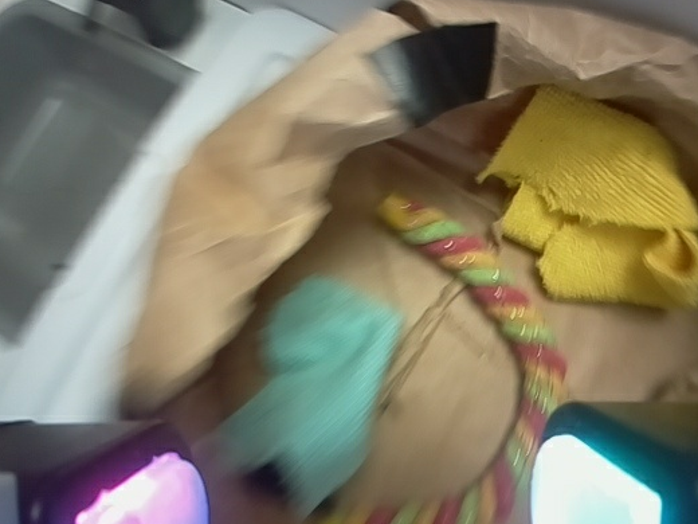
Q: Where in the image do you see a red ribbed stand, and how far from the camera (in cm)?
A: I can't answer that: there isn't a red ribbed stand in the photo.
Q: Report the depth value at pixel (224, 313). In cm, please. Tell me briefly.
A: Around 10.5 centimetres.
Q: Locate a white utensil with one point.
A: No white utensil in view, so I can't say.
